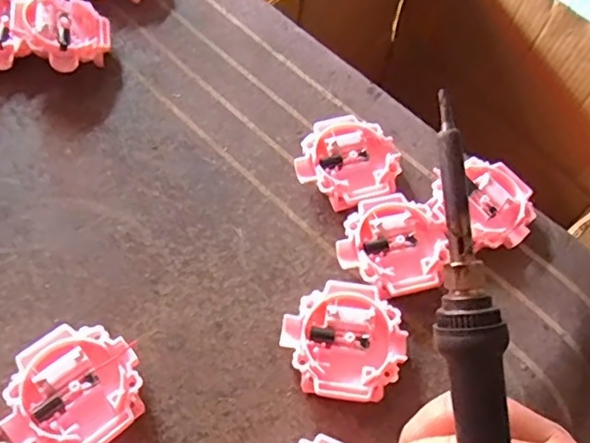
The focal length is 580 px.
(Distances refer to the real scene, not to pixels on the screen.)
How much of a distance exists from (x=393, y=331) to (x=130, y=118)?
0.614ft

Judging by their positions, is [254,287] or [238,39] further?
[238,39]

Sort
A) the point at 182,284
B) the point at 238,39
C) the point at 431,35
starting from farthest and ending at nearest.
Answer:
the point at 431,35 > the point at 238,39 > the point at 182,284

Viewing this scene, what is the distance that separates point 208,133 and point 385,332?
0.491ft

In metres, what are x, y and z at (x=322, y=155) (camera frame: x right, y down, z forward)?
(0.015, -0.035, 0.310)

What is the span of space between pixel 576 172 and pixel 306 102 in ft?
1.841

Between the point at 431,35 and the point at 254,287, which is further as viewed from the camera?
the point at 431,35

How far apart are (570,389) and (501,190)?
0.103 m

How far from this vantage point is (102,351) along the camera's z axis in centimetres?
25.2

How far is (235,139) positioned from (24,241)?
0.121m

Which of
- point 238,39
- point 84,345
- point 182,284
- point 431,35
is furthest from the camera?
point 431,35

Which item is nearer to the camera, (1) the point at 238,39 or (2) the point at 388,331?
(2) the point at 388,331

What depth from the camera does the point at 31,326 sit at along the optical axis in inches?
10.48

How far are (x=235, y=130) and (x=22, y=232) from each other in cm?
12.4

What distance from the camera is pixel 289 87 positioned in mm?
350

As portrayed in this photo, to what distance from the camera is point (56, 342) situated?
250mm

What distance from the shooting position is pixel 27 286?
0.905 feet

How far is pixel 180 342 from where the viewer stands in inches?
10.58

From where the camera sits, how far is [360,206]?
0.296m

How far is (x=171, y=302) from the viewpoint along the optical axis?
0.912 ft

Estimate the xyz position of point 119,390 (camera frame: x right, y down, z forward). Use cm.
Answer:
(-7.3, 7.0, 24.2)

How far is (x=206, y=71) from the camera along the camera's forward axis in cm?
35.2

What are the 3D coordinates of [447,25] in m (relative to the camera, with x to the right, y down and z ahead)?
(0.211, -0.270, 0.802)
